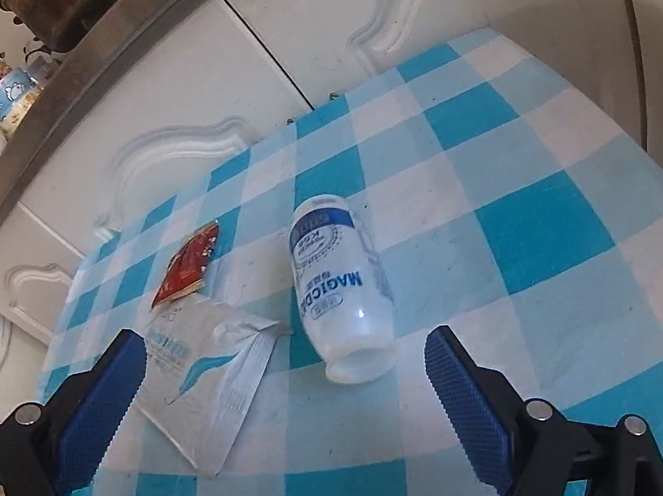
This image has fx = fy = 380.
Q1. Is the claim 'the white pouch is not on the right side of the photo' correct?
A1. yes

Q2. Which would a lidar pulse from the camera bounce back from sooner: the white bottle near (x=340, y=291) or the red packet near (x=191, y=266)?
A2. the white bottle

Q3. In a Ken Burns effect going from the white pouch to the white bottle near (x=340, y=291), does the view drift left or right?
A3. right

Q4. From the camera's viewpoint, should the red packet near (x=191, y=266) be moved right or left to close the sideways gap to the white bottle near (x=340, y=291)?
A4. right

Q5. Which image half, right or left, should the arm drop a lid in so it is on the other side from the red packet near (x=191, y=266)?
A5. right

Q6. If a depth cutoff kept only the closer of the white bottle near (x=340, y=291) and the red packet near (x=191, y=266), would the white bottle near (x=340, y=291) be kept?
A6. yes

